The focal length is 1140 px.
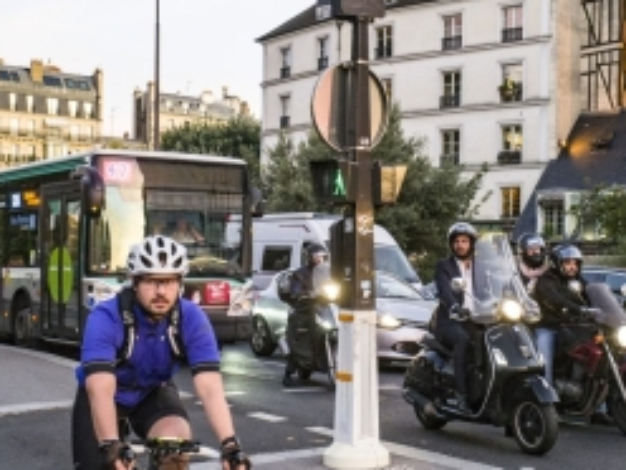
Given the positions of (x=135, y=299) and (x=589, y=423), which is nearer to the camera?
(x=135, y=299)

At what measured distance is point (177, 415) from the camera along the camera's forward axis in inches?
171

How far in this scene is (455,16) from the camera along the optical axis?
52352 millimetres

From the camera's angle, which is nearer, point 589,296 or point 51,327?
point 589,296

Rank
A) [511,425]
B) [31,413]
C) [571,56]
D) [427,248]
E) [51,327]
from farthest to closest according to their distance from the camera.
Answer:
[571,56]
[427,248]
[51,327]
[31,413]
[511,425]

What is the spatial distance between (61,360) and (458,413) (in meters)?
8.12

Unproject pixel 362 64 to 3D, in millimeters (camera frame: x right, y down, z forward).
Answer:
(375, -1296, 8755)

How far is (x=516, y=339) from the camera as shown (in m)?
9.55

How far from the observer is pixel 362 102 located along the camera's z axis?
869cm

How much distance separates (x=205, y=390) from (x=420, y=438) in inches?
241

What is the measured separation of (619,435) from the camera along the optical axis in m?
10.4

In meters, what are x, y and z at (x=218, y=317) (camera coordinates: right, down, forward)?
(-1.49, 1.30, 17.91)

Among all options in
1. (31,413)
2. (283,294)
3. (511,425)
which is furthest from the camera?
(283,294)

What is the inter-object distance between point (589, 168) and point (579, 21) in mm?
8537

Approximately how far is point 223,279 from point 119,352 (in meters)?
13.5

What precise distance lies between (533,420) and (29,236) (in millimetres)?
11389

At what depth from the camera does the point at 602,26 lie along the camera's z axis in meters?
50.1

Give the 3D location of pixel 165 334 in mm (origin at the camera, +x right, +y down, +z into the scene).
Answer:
(-572, 387, 4396)

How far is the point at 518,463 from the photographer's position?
896 cm

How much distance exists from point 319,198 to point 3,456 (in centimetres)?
333

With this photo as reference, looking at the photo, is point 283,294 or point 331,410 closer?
point 331,410

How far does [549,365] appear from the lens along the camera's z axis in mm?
10781

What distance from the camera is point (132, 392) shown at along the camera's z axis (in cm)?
445
